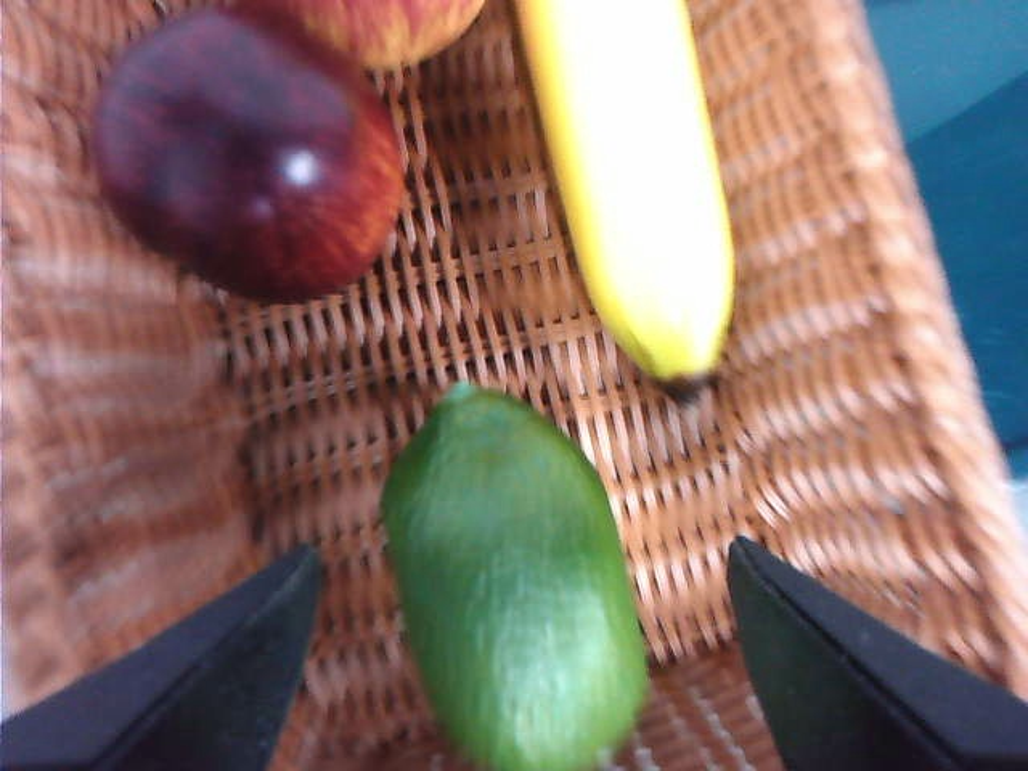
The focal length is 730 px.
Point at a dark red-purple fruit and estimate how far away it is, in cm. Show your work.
Position in the image: (246, 153)
Edge pixels: (177, 262), (324, 42)
Size in the image = √((324 - 177)² + (262 - 42)²) = 265 px
Actual size ≈ 5.8 cm
Distance = focal length × actual size / size in the image = 730 × 5.8 / 265 = 16.0 cm
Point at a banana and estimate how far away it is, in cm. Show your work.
Position in the image: (632, 179)
Edge pixels: (561, 199), (718, 167)
Size in the image = √((718 - 561)² + (199 - 167)²) = 160 px
Actual size ≈ 4.1 cm
Distance = focal length × actual size / size in the image = 730 × 4.1 / 160 = 18.7 cm
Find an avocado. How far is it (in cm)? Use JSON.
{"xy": [513, 585], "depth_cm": 14.3}
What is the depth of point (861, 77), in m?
0.171
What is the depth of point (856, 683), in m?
0.082
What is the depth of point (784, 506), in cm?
19.9
